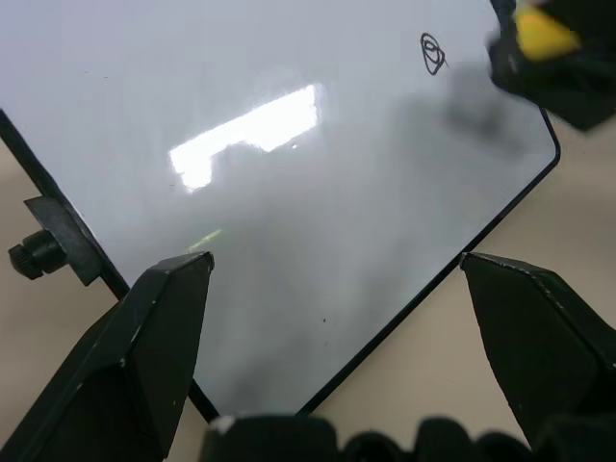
**How far back from the lens is the point at [428, 109]? (in centimeters) Number only.**
19.3

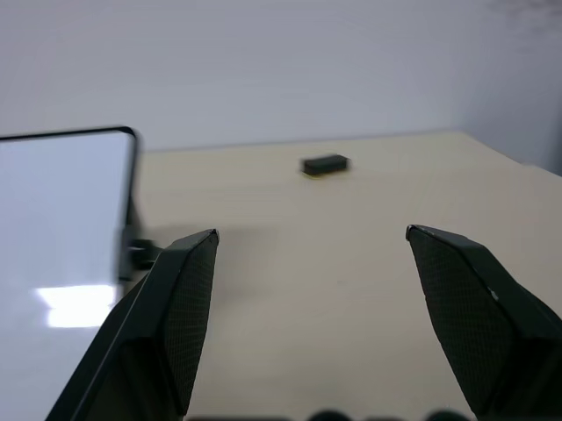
**How far back from the lens is the point at [176, 283]? (in centimeters) Number only.**
6.9

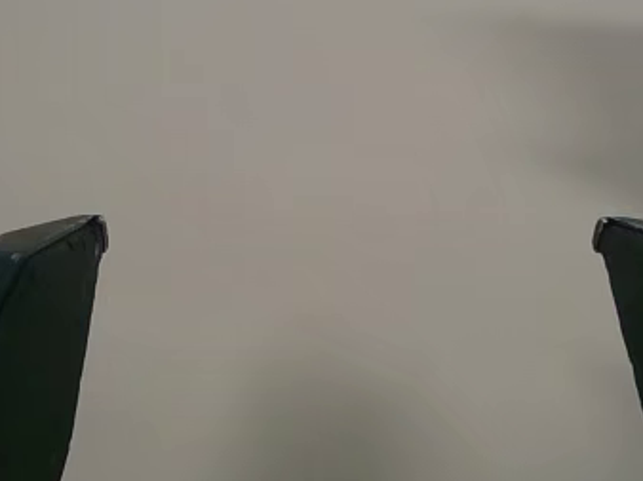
**How far back from the lens is the point at [617, 232]? (in centimeters) Number only.**
10.0

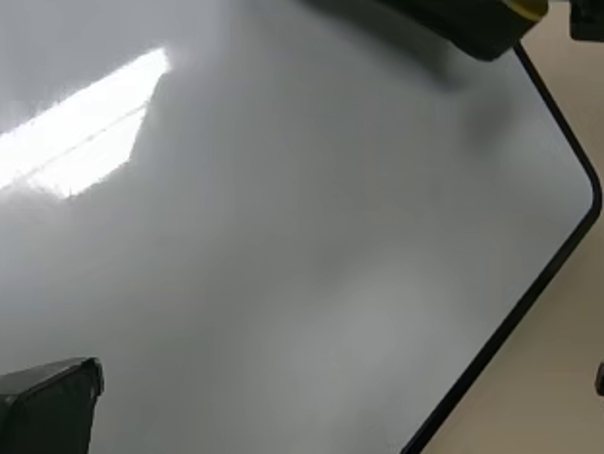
**How far back from the lens is the point at [346, 317]? (in centimeters) Number only.**
18.6

